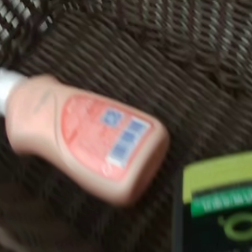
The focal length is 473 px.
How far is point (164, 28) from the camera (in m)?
0.290
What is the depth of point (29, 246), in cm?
18.6
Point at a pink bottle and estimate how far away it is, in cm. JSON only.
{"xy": [83, 134], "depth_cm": 25.2}
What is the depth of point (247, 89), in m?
0.278
